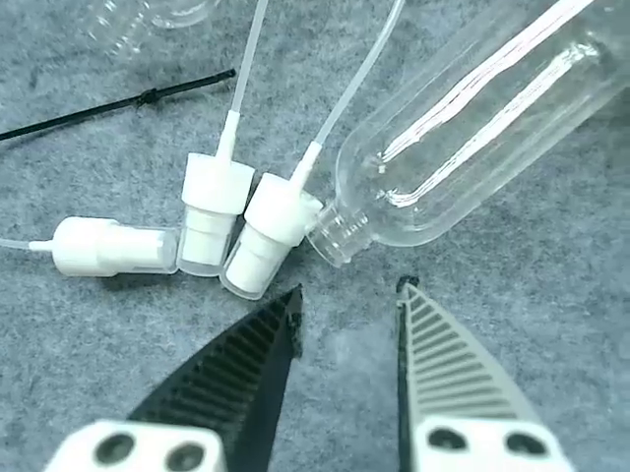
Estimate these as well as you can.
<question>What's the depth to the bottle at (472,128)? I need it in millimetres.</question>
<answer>Roughly 148 mm</answer>
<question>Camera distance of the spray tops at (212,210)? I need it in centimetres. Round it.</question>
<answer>Roughly 15 cm</answer>
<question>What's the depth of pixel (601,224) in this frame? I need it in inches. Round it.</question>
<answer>Roughly 6 in</answer>
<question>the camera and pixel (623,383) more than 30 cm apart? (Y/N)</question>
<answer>N</answer>
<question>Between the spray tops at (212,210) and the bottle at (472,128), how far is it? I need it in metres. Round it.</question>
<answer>Roughly 0.09 m</answer>
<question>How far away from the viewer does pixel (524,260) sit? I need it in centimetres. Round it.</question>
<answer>Roughly 15 cm</answer>
